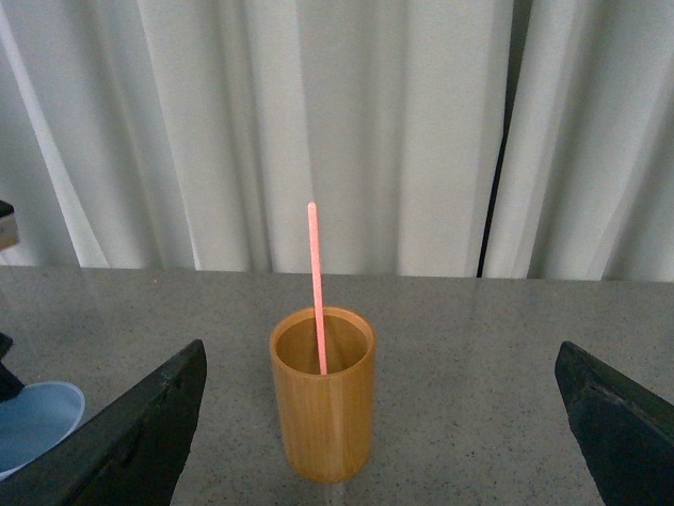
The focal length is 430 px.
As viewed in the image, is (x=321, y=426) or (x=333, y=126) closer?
(x=321, y=426)

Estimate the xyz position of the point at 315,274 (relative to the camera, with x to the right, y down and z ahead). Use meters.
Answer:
(-0.018, 0.018, 0.351)

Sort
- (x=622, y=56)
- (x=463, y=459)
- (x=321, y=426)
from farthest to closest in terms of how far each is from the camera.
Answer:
(x=622, y=56), (x=463, y=459), (x=321, y=426)

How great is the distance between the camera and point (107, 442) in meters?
0.067

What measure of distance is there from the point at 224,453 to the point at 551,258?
53.2cm

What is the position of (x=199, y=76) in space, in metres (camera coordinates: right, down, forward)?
(-0.165, -0.213, 0.513)

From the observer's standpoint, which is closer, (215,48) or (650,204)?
(215,48)

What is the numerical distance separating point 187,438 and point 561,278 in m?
0.668

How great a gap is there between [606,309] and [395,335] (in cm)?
29.4

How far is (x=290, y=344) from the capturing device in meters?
0.347

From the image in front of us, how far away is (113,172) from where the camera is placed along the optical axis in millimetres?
599

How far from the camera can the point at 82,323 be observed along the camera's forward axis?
1.812 feet

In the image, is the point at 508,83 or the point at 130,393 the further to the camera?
the point at 508,83

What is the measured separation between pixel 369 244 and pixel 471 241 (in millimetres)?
150

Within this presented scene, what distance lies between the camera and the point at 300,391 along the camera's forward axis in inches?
11.88

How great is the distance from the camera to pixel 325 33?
476 mm

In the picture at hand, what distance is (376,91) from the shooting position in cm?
53.8

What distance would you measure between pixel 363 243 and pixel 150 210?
1.128 feet

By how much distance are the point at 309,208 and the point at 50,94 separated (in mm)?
409

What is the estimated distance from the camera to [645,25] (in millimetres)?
465

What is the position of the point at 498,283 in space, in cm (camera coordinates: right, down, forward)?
(23.6, 4.4, 61.6)

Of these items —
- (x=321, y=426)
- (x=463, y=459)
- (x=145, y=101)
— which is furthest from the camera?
(x=145, y=101)

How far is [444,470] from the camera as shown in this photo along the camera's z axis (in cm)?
36.4
